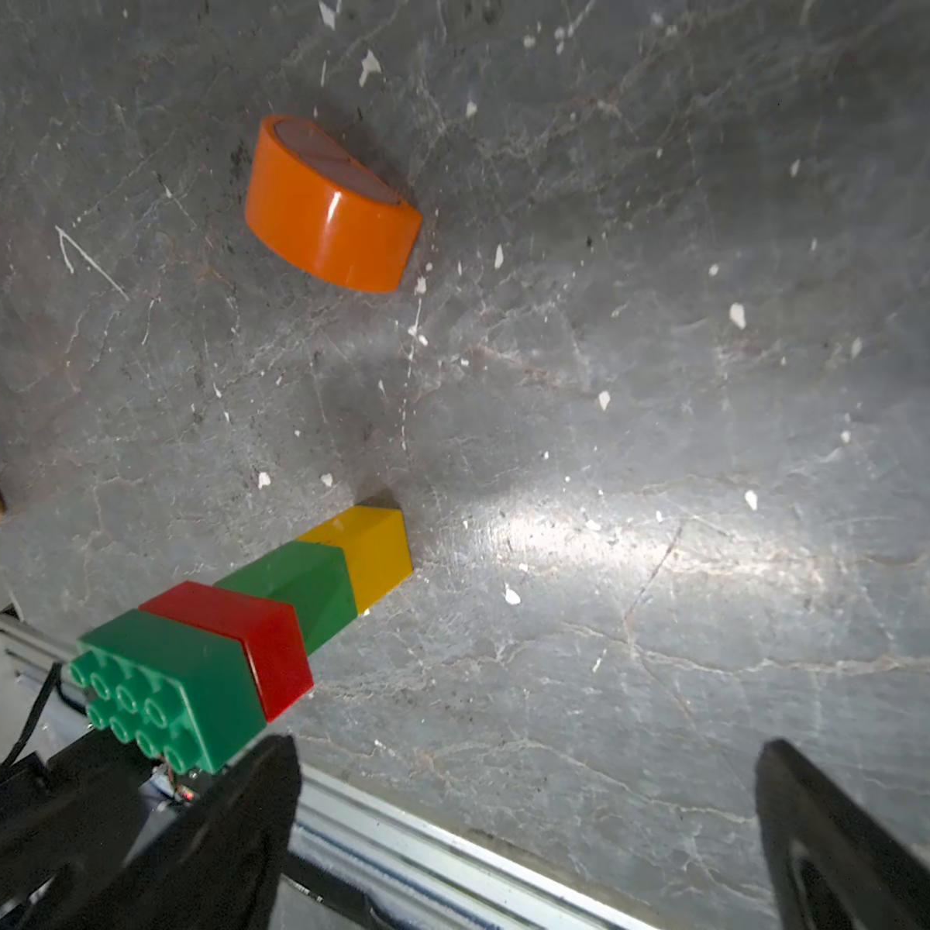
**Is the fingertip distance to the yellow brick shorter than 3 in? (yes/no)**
No

